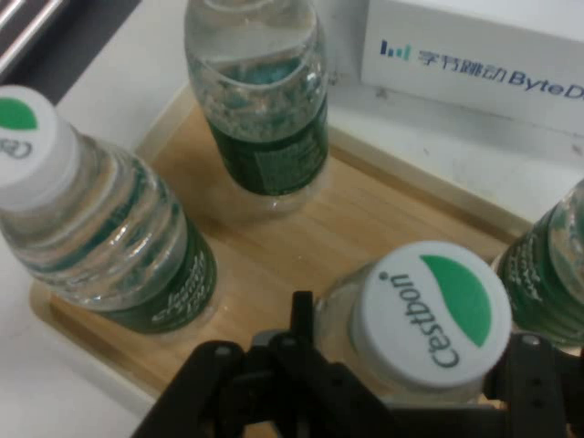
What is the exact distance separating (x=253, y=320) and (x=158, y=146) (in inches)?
5.18

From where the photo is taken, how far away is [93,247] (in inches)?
7.15

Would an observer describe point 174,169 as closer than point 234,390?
No

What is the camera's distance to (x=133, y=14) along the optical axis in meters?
0.407

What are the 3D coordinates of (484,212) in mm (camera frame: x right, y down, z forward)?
(114, -4, 328)

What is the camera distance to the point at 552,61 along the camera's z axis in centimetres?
30.1

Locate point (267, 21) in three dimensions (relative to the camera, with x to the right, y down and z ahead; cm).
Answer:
(-0.9, -7.1, 19.8)

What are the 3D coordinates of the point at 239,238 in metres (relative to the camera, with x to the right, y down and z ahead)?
(-0.032, 0.012, 0.333)

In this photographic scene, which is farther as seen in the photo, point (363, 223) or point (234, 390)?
point (363, 223)

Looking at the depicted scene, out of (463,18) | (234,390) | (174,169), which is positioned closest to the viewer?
(234,390)

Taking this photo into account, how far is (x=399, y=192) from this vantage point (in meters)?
0.338

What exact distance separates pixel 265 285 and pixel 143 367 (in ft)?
0.266

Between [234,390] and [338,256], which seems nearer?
[234,390]

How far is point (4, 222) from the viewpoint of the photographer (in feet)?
0.550

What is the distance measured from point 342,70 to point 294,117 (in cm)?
15.3

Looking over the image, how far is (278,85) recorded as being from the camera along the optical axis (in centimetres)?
22.1

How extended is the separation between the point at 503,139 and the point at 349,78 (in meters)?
0.107

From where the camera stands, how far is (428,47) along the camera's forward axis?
0.322 metres

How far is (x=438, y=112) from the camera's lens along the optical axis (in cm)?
36.1

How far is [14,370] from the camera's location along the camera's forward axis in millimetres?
316

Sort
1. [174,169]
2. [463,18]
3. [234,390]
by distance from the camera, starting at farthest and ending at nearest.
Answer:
1. [174,169]
2. [463,18]
3. [234,390]

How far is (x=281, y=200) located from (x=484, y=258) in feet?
0.399

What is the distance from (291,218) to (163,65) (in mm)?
150
